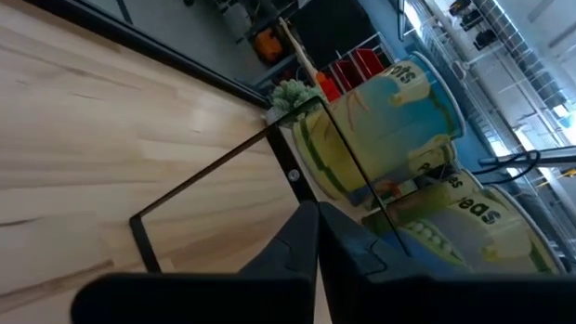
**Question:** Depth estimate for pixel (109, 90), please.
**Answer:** Somewhere near 29.1 cm.

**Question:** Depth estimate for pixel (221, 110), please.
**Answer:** Somewhere near 48.5 cm.

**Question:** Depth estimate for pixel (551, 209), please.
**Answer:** Somewhere near 360.8 cm.

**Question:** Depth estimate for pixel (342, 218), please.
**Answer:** Somewhere near 8.8 cm.

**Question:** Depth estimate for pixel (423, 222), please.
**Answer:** Somewhere near 18.2 cm.

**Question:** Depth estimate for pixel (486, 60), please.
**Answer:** Somewhere near 389.4 cm.

